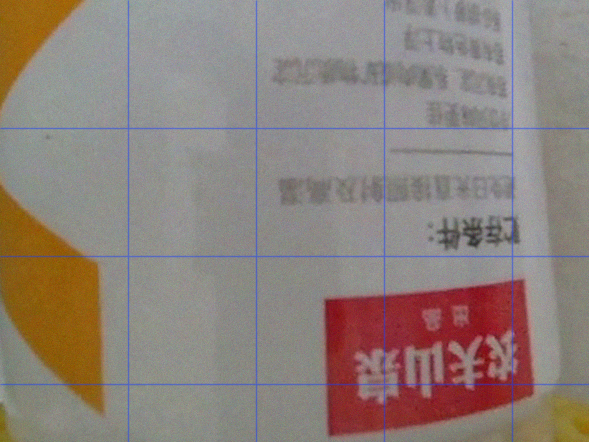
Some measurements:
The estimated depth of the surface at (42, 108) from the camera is 6 cm.
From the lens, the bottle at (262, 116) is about 6 cm away.
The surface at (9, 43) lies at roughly 6 cm from the camera.
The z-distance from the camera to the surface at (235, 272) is 6 cm.
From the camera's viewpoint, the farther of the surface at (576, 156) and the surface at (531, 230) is the surface at (576, 156).
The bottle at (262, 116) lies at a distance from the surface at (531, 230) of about 3 cm.
